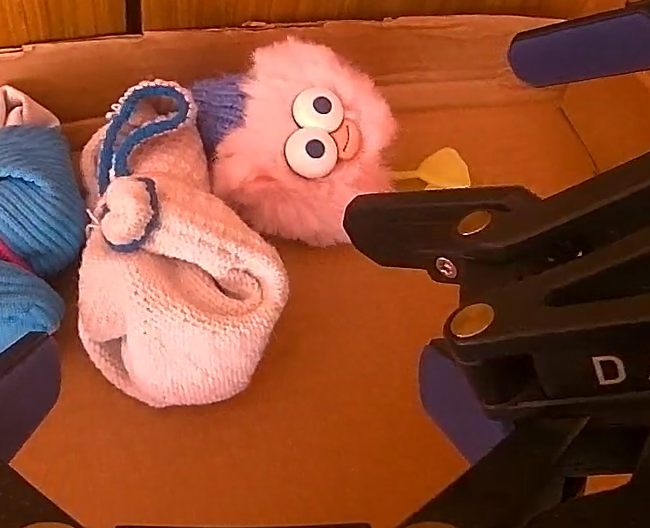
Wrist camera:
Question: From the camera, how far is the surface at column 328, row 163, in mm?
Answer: Approx. 191 millimetres.

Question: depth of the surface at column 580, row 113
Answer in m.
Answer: Approx. 0.260 metres.

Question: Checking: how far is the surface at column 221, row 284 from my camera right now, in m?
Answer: Approx. 0.168 metres.

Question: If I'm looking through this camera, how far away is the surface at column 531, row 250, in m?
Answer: Approx. 0.109 metres.

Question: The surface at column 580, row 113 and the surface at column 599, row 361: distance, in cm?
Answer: Approx. 20.7 centimetres.

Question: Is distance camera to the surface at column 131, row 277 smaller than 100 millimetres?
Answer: No.

